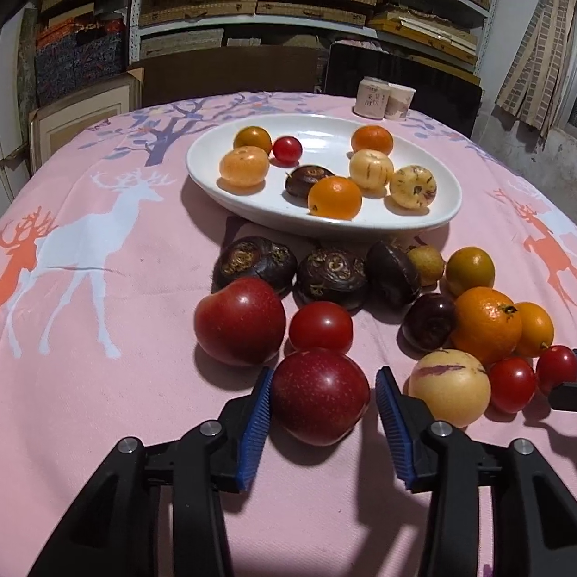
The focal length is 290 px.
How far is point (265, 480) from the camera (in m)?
0.10
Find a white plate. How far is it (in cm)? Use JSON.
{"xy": [325, 136], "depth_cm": 31.8}
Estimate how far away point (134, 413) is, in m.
0.10
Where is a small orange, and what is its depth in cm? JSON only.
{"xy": [489, 324], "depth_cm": 13.1}
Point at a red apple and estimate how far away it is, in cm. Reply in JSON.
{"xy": [240, 322], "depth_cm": 10.7}
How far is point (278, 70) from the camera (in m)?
0.98
